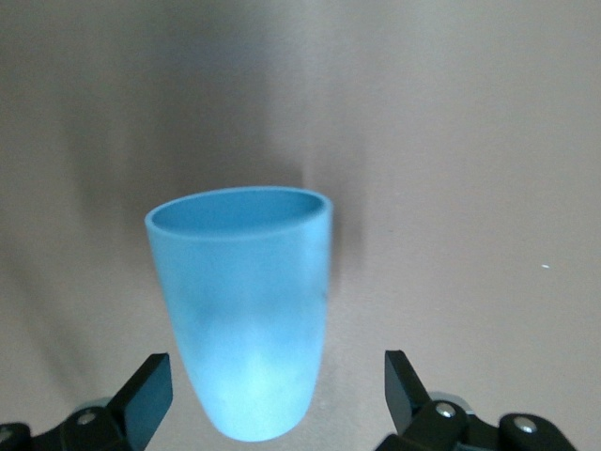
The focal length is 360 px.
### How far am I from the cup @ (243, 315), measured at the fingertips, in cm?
4.2 cm

